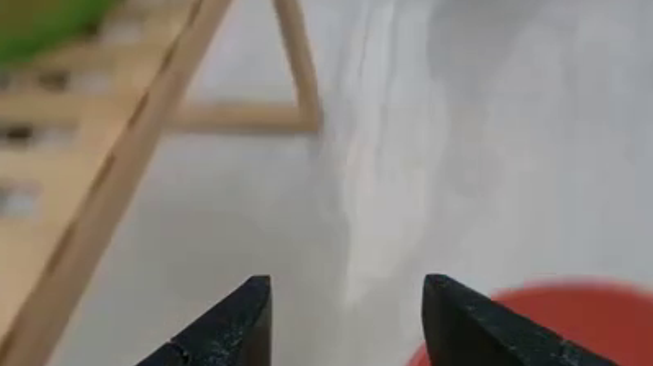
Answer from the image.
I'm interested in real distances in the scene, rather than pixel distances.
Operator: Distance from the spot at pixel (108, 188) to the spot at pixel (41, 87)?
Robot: ~7 centimeters
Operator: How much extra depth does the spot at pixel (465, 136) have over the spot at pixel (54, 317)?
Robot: ~25 centimeters
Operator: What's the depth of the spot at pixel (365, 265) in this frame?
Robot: ~33 centimeters
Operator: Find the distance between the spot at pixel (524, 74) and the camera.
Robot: ~43 centimeters
